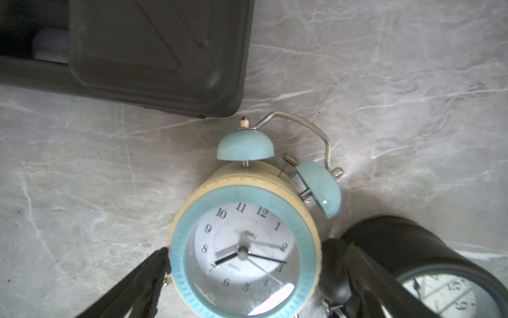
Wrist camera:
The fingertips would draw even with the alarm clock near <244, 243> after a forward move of 0.008 meters.
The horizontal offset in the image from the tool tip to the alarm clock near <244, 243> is 0.005 meters to the left.
